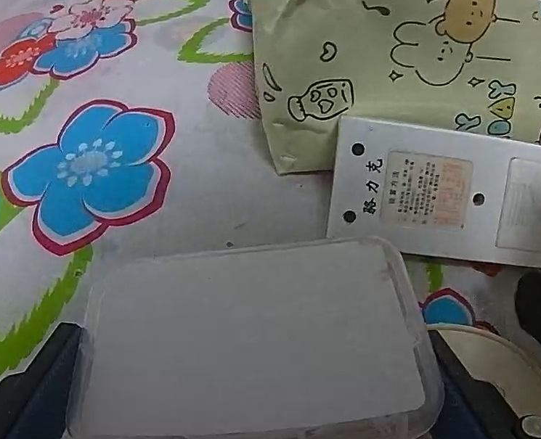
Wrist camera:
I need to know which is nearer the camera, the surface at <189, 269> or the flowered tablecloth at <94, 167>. surface at <189, 269>
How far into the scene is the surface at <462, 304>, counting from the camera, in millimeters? 144
